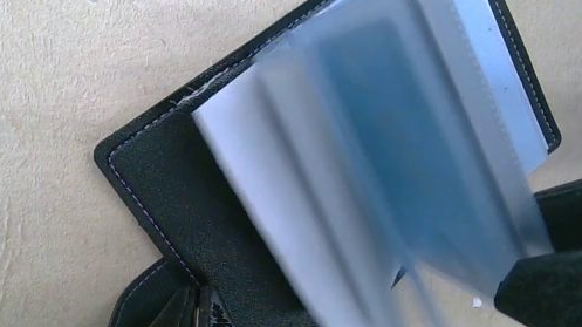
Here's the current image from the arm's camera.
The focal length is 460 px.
**In the approach direction, what's the distance between the fingertips and the card holder @ (156, 162)?**
2.5 centimeters along the approach axis.

**Lateral offset direction of the card holder @ (156, 162) relative to the TCP: left or right?**
Confirmed: left.

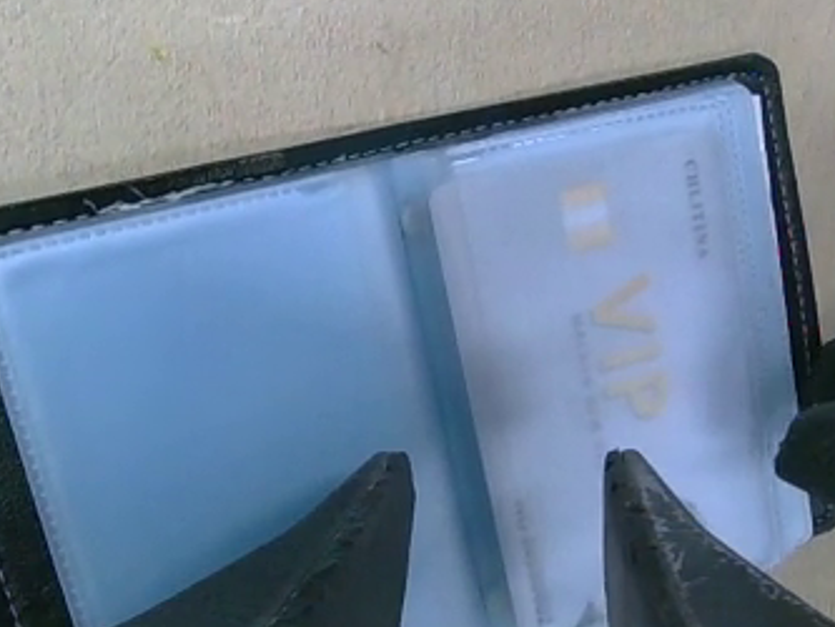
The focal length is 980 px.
**In the approach direction, what's the distance between the fingertips and the card holder @ (505, 294)?**
3.2 centimeters along the approach axis.

**Lateral offset direction of the pale vip card @ (588, 249) relative to the TCP: left or right?**
Confirmed: right.

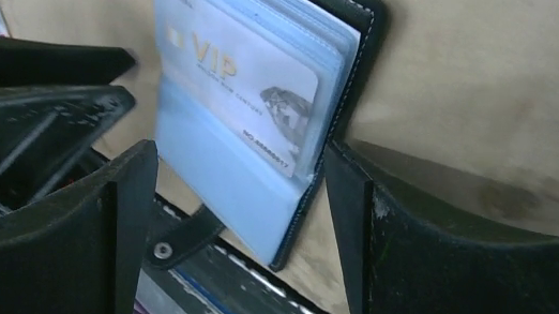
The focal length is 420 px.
**In the approach direction, what's the distance between the fingertips and the pale vip card @ (252, 85)?**
2.3 centimeters along the approach axis.

